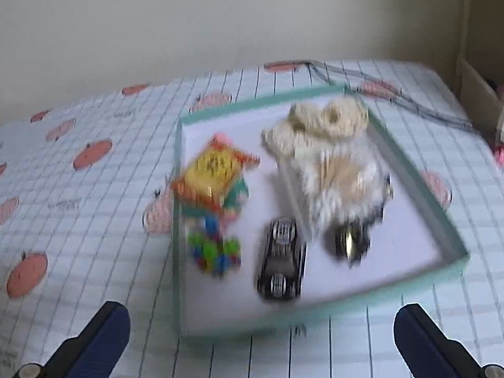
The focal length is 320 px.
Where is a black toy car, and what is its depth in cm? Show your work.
Position in the image: (283, 265)
Edges: (276, 299), (289, 217)
Size in pixels = √((289 - 276)² + (299 - 217)²) = 83 px
Physical size ≈ 6.6 cm
Depth = focal length · physical size / size in pixels = 320 · 6.6 / 83 = 25.4 cm
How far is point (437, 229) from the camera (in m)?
0.25
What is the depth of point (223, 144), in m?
0.30
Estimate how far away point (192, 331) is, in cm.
23.5
